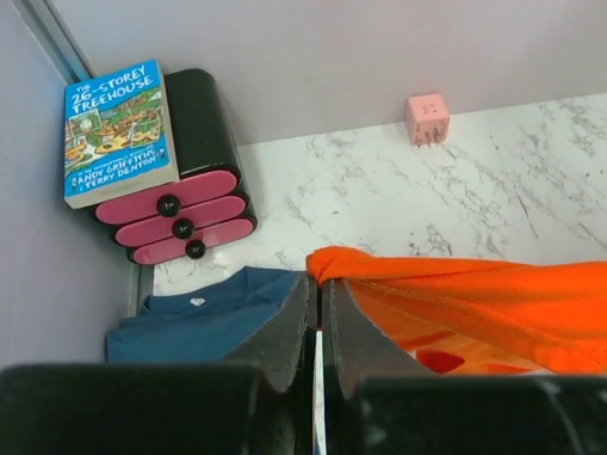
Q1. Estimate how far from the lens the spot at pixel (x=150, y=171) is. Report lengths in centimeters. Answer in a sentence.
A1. From the viewpoint of this photo, the spot at pixel (x=150, y=171) is 55.1 cm away.

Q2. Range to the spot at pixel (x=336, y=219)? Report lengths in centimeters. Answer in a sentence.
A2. Relative to the camera, the spot at pixel (x=336, y=219) sits at a depth of 74.5 cm.

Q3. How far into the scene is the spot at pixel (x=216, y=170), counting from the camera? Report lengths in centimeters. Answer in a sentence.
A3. The spot at pixel (x=216, y=170) lies at roughly 59.3 cm from the camera.

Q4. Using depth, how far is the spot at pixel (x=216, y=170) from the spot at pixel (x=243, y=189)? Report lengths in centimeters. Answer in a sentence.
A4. The segment joining the spot at pixel (x=216, y=170) and the spot at pixel (x=243, y=189) has a length of 6.6 cm.

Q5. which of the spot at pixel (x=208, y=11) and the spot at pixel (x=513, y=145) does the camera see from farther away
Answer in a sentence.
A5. Of the two, the spot at pixel (x=208, y=11) and the spot at pixel (x=513, y=145), the farther is the spot at pixel (x=513, y=145).

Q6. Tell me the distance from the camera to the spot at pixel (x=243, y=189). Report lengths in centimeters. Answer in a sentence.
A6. The spot at pixel (x=243, y=189) has a depth from the camera of 65.0 cm.

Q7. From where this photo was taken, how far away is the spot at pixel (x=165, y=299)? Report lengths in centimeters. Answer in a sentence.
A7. Measured from the camera, the spot at pixel (x=165, y=299) is 69.4 cm away.

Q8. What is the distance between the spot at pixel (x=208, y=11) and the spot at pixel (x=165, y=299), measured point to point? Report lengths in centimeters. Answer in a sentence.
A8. The actual distance between the spot at pixel (x=208, y=11) and the spot at pixel (x=165, y=299) is close to 40.4 cm.

